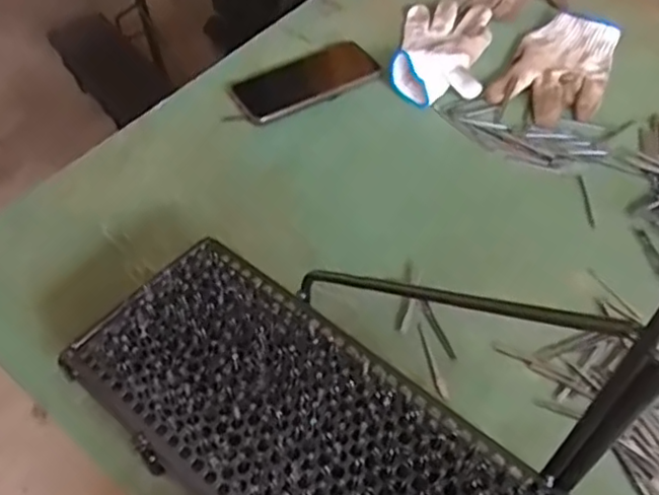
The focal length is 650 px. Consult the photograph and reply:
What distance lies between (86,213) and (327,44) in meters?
0.35

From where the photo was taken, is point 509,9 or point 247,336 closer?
point 247,336

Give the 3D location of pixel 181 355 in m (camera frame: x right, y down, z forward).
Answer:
(-0.102, 0.074, 0.445)

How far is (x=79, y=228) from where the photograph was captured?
62.8cm

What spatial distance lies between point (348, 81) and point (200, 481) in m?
0.48

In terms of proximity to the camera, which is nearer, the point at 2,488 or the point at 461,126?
the point at 461,126

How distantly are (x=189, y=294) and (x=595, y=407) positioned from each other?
0.936 ft

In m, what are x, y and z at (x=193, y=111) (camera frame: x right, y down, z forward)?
(-0.150, -0.150, 0.711)

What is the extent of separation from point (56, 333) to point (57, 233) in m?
0.11

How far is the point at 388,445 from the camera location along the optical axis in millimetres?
398

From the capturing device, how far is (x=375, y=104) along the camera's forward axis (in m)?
0.71

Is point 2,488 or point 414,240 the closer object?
point 414,240

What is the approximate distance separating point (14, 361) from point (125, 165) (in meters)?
0.22

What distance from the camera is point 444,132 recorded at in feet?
2.25

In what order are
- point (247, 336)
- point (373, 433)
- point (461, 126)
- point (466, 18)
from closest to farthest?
point (373, 433)
point (247, 336)
point (461, 126)
point (466, 18)

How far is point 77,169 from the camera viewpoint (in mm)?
655

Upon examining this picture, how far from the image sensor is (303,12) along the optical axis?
0.81 meters

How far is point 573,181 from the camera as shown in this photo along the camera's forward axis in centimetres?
63.0

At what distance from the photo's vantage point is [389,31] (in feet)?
2.58

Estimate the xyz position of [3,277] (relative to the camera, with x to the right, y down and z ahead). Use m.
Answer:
(-0.304, 0.028, 0.604)

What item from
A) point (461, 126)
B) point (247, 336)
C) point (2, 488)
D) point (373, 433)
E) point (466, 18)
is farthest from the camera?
point (2, 488)

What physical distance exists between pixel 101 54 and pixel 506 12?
45.26 inches

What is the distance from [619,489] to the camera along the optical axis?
45.5 cm
